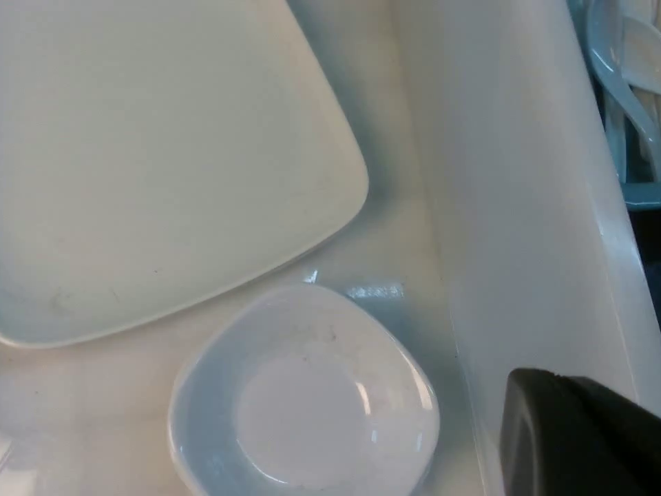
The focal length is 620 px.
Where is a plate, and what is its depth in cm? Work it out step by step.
Location: (306, 408)
Edges: (175, 390), (432, 390)
Size in pixels = 432 − 175 = 257 px
Real size ≈ 13.4 cm
Depth = focal length × real size ÷ size in pixels = 620 × 13.4 ÷ 257 = 32.3 cm
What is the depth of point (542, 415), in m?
0.098
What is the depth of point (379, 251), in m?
0.399
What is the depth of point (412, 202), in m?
0.411
